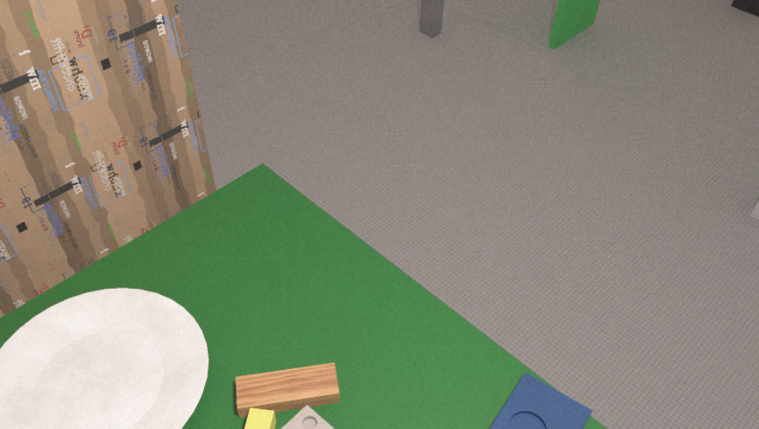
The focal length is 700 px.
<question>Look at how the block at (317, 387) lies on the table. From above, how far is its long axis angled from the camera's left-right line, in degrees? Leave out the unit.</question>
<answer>10</answer>
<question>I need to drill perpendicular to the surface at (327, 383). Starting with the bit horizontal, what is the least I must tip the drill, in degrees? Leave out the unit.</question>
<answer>90</answer>
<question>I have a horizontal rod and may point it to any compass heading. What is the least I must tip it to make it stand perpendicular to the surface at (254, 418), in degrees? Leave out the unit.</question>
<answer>90</answer>
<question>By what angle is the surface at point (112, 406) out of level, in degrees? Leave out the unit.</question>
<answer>0</answer>
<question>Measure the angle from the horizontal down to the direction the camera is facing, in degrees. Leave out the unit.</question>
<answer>46</answer>
